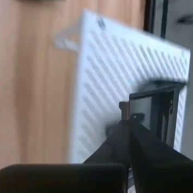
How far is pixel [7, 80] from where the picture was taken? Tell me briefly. Roughly 29.5cm.
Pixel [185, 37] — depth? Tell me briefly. Roughly 181.0cm.
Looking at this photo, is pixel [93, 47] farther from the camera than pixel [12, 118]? No
